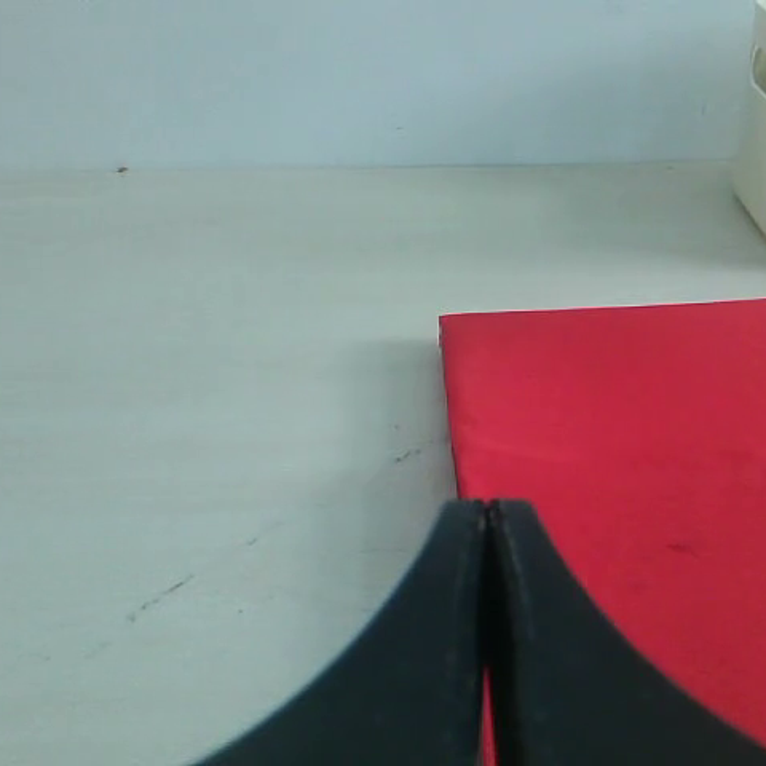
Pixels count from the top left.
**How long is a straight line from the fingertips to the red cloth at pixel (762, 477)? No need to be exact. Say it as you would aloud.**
two hundred seventy-one millimetres

